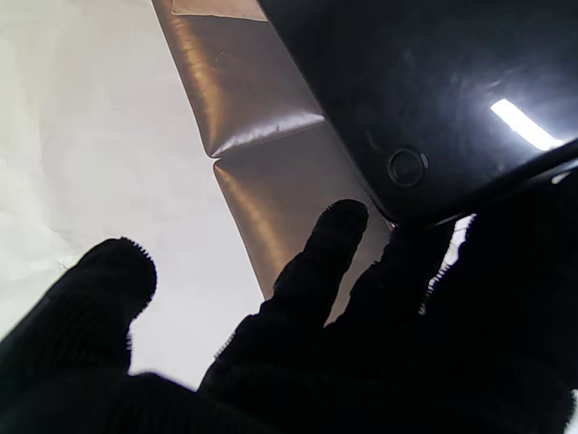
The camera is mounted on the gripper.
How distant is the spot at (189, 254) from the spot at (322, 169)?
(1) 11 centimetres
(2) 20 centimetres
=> 2
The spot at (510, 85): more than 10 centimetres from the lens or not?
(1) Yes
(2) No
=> 2
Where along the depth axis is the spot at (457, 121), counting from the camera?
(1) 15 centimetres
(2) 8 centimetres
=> 2
